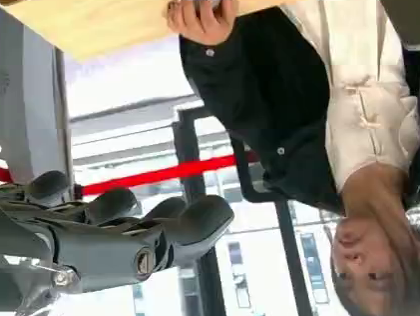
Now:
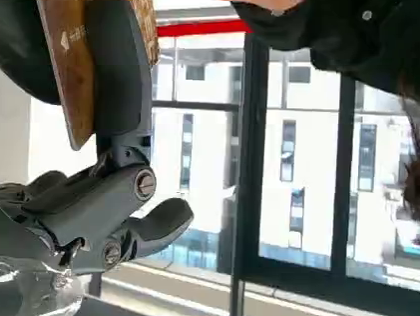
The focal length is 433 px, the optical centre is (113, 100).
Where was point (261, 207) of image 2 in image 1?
out of view
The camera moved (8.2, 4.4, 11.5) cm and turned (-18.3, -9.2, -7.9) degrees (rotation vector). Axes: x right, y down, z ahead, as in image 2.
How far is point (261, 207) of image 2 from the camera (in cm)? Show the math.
Match in image 1: out of view, so can't triangulate
Estimated depth ≈ 341.9 cm
